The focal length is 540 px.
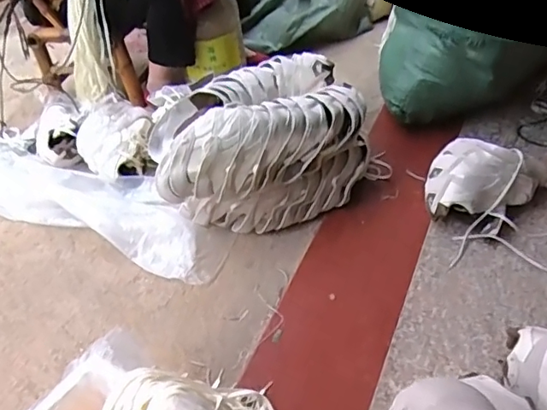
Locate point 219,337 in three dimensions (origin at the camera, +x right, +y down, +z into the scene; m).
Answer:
(-0.100, 0.244, 0.999)

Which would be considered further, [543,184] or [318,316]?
[543,184]

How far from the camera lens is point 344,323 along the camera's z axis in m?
0.978

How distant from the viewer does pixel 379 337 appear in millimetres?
962

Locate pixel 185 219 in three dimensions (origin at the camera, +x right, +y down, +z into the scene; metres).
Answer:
(-0.188, 0.032, 1.170)

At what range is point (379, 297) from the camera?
1022 mm

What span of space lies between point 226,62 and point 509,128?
0.766m

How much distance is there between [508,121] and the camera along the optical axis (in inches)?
55.14

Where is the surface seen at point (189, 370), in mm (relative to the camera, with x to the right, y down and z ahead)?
(-146, 286, 941)

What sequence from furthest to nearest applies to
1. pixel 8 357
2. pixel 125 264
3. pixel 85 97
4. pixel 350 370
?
pixel 85 97 → pixel 125 264 → pixel 8 357 → pixel 350 370

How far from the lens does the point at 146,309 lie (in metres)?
1.064

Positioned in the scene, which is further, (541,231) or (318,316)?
(541,231)

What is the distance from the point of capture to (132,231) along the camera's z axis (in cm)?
115.1

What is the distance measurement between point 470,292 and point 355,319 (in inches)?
9.37

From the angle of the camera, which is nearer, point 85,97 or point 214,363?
point 214,363

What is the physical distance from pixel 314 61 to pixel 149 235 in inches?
20.26

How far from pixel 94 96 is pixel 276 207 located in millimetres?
737

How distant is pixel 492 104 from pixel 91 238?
101.4cm

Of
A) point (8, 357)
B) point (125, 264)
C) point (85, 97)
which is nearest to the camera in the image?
point (8, 357)

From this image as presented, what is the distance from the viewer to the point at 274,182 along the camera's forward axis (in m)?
1.088

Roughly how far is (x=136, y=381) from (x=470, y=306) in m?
0.622

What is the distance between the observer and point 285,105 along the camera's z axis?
3.487 ft

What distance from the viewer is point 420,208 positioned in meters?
1.199
